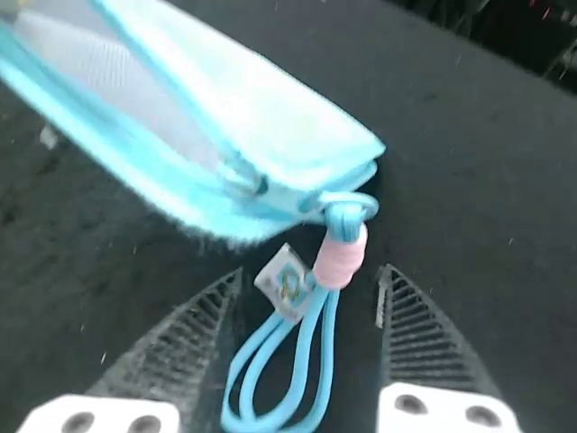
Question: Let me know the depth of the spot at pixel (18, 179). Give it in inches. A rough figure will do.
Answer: Roughly 8 inches from the viewpoint.

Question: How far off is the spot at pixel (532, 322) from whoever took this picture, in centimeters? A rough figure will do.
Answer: The spot at pixel (532, 322) sits about 22 centimeters away.

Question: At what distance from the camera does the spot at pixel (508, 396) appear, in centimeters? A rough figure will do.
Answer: Close to 20 centimeters.

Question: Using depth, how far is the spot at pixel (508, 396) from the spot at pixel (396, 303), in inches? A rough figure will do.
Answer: Looks like 5 inches.

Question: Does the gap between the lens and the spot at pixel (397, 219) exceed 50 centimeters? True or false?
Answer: False

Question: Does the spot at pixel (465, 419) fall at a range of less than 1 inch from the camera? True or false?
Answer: False

